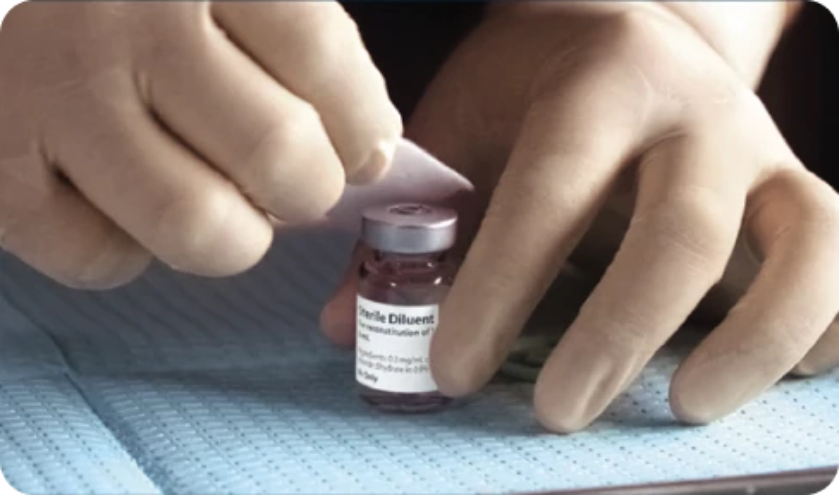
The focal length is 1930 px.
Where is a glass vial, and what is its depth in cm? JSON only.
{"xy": [401, 305], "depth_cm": 40.3}
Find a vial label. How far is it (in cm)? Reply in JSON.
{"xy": [394, 346], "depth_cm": 40.4}
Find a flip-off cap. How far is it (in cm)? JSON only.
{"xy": [410, 227], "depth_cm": 40.1}
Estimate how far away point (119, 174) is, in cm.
35.7
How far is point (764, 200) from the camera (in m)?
0.417
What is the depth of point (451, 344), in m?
0.393
